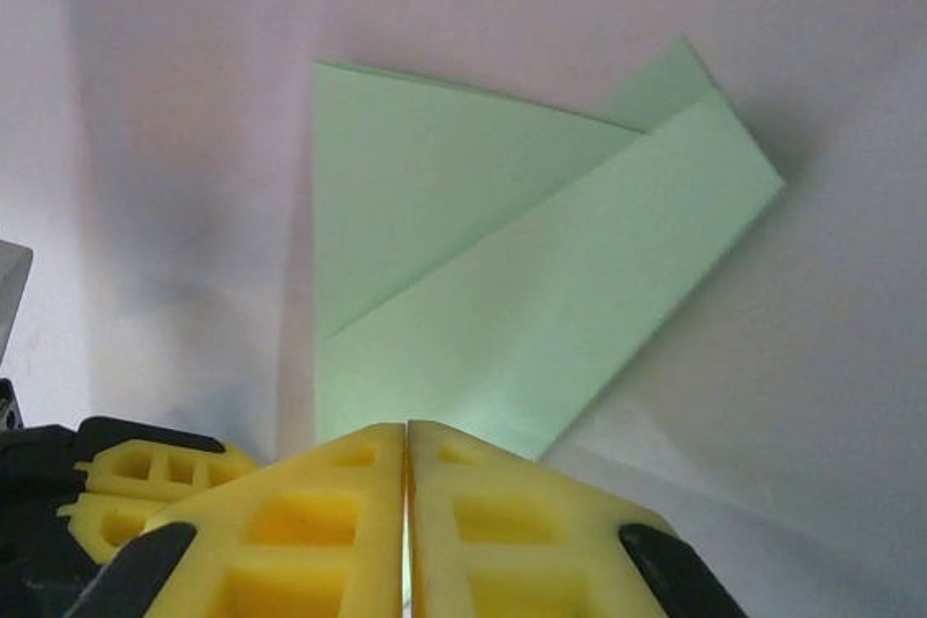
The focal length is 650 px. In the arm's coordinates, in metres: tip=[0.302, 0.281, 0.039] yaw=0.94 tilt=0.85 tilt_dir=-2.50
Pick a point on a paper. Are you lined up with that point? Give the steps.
Paper: pixel (508, 244)
Spot straight below the gripper: (519, 394)
Error right in the picture: about -0.003 m
Error up in the picture: about 0.026 m
Picture right, in the arm's axes = (cos(yaw), sin(yaw)) = (cos(0.94), sin(0.94)) = (0.590, 0.808)
Picture up, in the arm's axes = (-sin(yaw), cos(yaw)) = (-0.808, 0.590)
Move = error right * picture right + error up * picture up = -0.003 * (0.590, 0.808) + 0.026 * (-0.808, 0.590) = (-0.023, 0.013) m
Target = tip + move = (0.302, 0.281) + (-0.023, 0.013) = (0.279, 0.294) m
Length of the move = sqrt((-0.023)^2 + 0.013^2) = 0.026 m
Lined up (within 0.02 m)? 0.026 >= 0.02, so no
